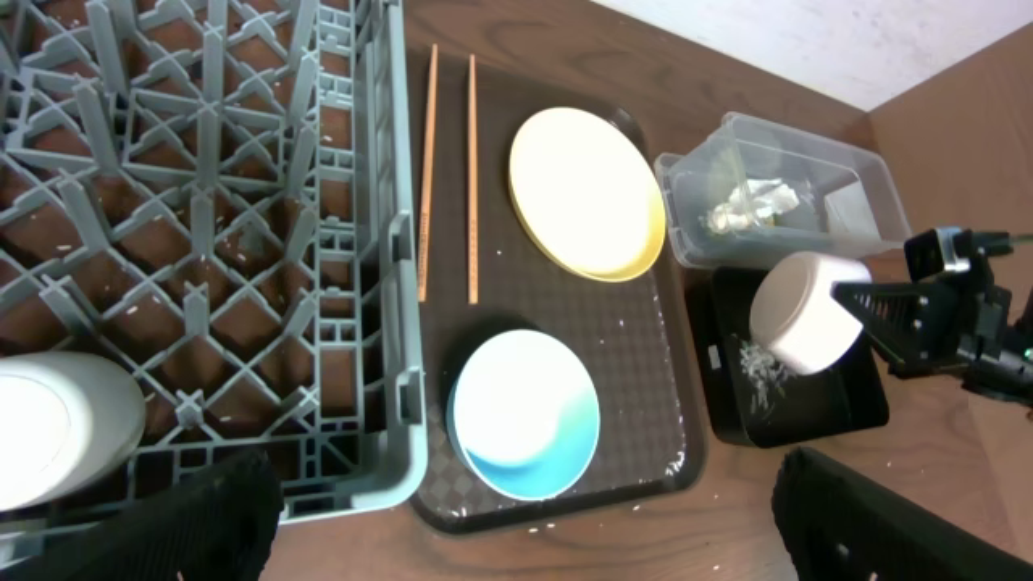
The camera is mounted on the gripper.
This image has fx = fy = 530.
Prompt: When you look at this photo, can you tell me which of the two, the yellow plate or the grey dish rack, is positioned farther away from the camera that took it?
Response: the yellow plate

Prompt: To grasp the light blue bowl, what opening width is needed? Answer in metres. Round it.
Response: 0.12 m

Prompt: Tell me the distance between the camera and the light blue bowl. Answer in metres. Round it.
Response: 0.41 m

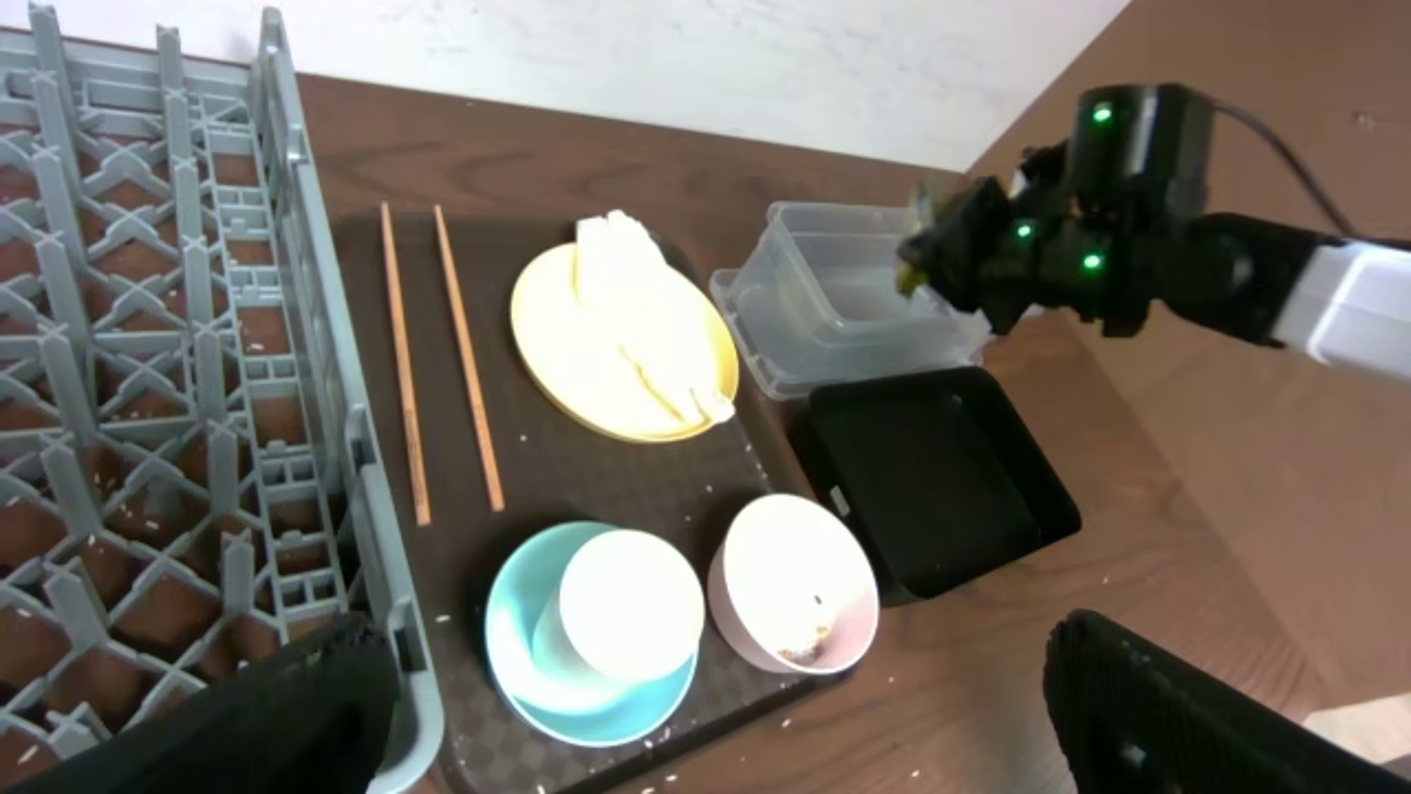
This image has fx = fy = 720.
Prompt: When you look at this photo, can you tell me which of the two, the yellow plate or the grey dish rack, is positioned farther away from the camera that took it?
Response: the yellow plate

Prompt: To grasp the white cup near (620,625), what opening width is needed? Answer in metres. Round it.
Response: 0.07 m

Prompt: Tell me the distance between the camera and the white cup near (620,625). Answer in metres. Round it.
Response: 0.35 m

